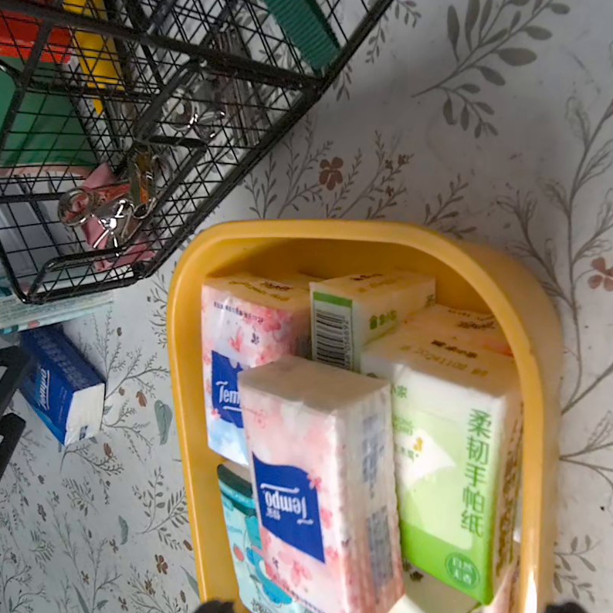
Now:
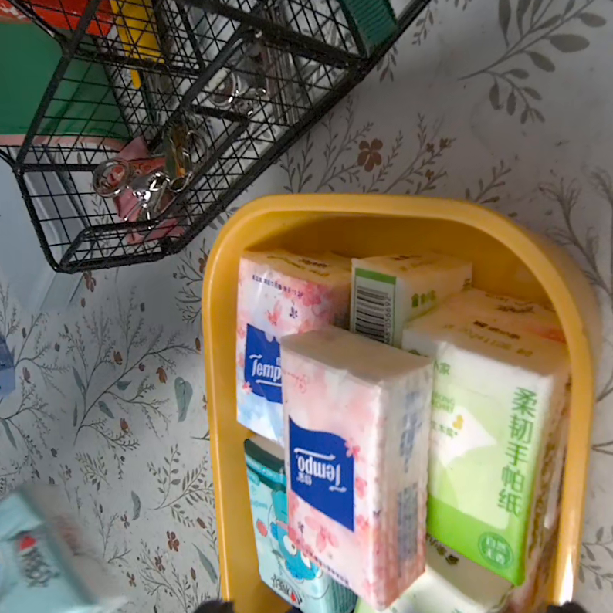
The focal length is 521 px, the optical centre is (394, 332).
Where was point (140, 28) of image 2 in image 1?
[95, 56]
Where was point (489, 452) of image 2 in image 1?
[450, 474]
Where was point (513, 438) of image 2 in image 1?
[471, 459]
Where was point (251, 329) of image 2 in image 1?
[216, 356]
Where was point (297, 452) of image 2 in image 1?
[263, 487]
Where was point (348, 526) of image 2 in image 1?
[319, 557]
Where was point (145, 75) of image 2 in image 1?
[106, 102]
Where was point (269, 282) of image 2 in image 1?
[231, 309]
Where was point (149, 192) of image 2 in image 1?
[114, 220]
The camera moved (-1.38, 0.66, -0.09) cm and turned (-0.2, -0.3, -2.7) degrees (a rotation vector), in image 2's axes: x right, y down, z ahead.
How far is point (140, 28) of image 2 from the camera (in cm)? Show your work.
Match in image 1: (95, 56)
Lens distortion: small, but non-square pixels can throw off triangulation
Depth ≈ 29.2 cm
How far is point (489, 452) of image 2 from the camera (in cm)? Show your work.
Match in image 1: (450, 474)
Lens distortion: small, but non-square pixels can throw off triangulation
Depth ≈ 16.5 cm
